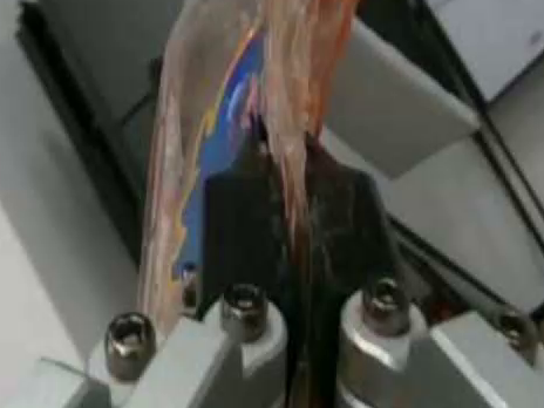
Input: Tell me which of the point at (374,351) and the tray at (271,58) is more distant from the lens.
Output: The tray at (271,58).
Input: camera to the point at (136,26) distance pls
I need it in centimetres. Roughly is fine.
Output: Roughly 92 cm from the viewpoint.
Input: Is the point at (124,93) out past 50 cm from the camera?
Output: yes
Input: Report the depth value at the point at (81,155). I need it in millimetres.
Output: Looks like 873 mm.
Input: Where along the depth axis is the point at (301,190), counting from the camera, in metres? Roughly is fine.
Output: Around 0.12 m.
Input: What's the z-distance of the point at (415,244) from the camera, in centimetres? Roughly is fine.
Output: Close to 276 cm.
